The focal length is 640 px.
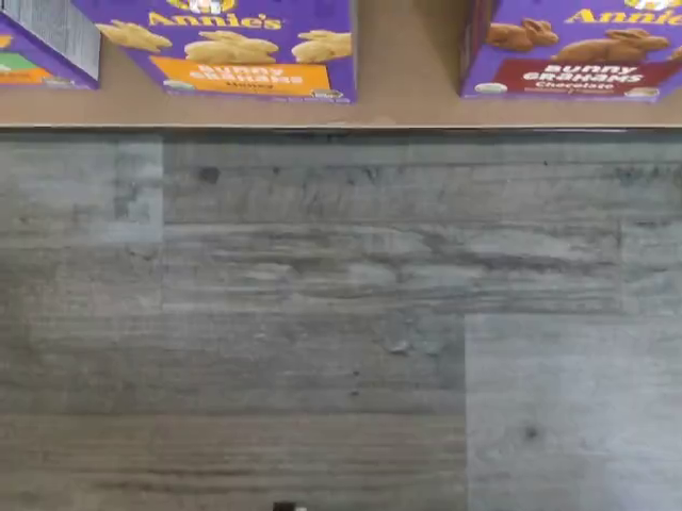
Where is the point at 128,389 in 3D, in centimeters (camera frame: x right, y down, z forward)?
(-18.3, 10.1, 53.3)

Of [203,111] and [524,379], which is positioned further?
[524,379]

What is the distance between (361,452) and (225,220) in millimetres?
221

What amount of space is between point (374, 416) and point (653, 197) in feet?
0.94

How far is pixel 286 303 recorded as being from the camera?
1.737 ft

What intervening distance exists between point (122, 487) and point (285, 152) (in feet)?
1.00

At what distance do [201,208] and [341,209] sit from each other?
116mm

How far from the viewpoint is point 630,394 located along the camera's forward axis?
0.52 metres

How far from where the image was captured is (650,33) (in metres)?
0.33

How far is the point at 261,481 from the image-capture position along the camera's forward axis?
1.728ft

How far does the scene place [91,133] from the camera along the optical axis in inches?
21.27

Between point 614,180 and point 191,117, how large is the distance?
0.34 meters

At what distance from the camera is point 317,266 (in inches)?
20.85

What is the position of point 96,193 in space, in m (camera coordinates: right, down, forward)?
(-0.211, -0.062, 0.539)

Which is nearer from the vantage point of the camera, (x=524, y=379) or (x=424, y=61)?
(x=424, y=61)

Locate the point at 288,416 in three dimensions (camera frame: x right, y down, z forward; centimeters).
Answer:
(-5.1, 12.3, 52.7)

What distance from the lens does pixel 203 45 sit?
354 millimetres

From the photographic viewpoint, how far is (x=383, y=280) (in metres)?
0.53

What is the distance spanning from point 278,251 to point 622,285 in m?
0.28

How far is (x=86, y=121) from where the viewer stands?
470 millimetres
